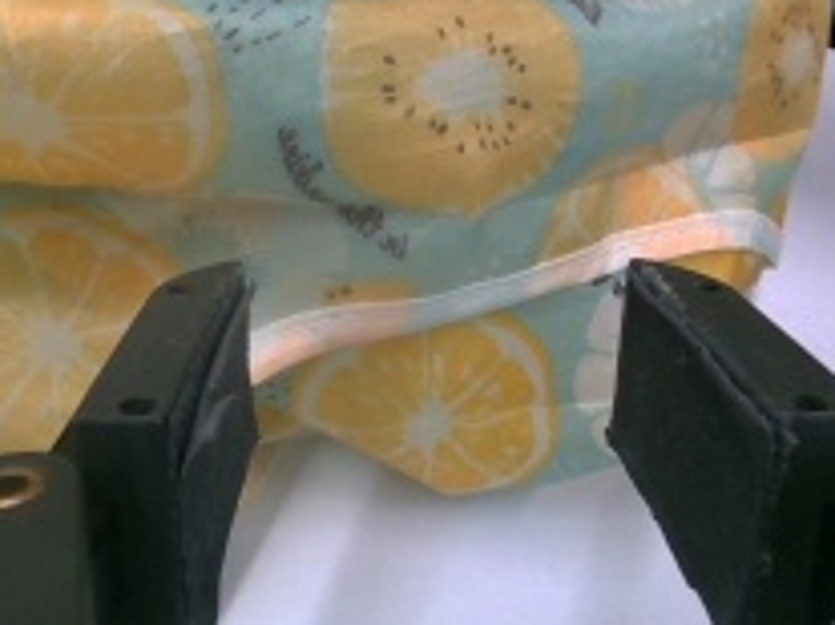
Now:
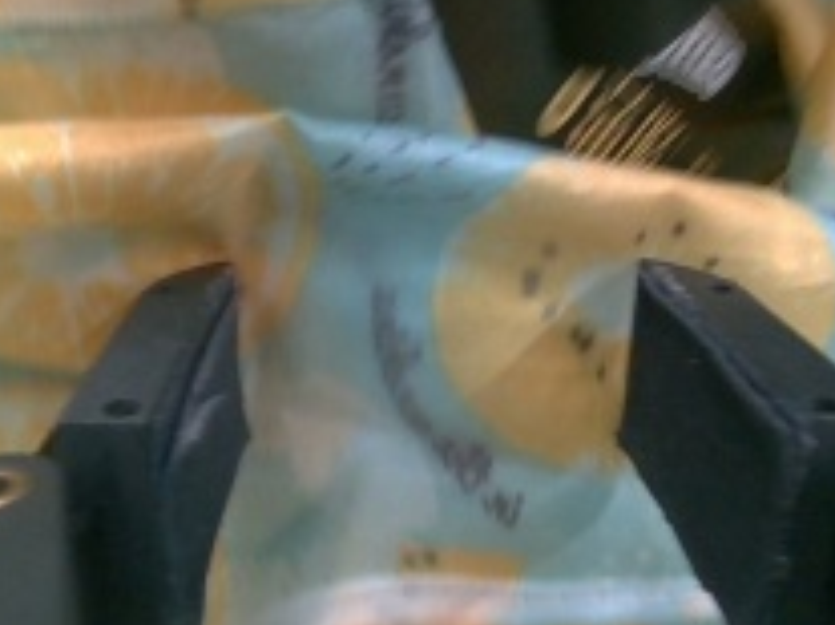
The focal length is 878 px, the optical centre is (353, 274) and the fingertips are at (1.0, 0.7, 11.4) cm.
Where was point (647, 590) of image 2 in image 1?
[498, 285]
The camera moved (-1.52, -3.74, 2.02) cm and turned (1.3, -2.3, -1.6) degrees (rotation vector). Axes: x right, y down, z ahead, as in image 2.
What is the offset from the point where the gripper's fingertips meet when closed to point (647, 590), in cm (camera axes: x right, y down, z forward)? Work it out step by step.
In image 1: (498, 285)
Lens distortion: small
Without the rotation = (498, 285) rotated by (-1.3, 2.3, 1.6) degrees = (534, 310)
Disparity in y = 310 - 590 = -280 px
Pixels from centre = 310 - 274 = 36 px
Depth = (focal length * move down - pixels from centre * move ahead) / disparity = (878 * (-3.74) - 36 * 2.02) / (-280) = (-3283.72 - 72.72) / (-280) = -3356.44 / (-280) = 12.0 cm
Right of the camera = (x - centre x) * depth / focal length = (647 - 353) * 12.0 / 878 = 4.0 cm
Down from the camera = (y - centre y) * depth / focal length = (590 - 274) * 12.0 / 878 = 4.3 cm
Offset = (right, down, depth) - fingertips = (4.0, 4.3, 12.0) - (1.0, 0.7, 11.4) = (3.0, 3.6, 0.6) cm
Would the fingertips close on that exact spot? no
